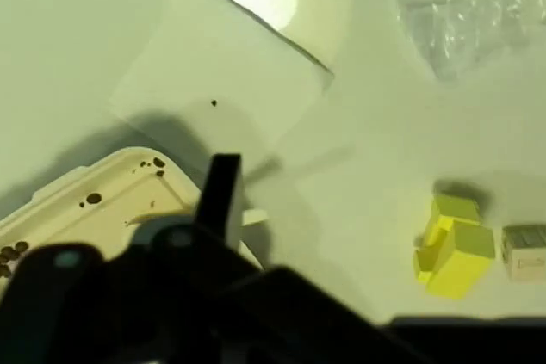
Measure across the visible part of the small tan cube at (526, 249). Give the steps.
Physical size ≈ 4.4 cm
Edges: (526, 224), (526, 280)
Size in the image = 280 - 224 = 56 px
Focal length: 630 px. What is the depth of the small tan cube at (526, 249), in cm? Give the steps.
Distance from the camera = focal length * physical size / size in the image = 630 * 4.4 / 56 = 49.5 cm
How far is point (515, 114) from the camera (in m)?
0.458
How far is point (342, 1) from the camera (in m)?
0.430
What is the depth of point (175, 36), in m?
0.446
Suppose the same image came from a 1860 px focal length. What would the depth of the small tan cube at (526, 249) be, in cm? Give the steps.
Distance from the camera = focal length * physical size / size in the image = 1860 * 4.4 / 56 = 146.1 cm
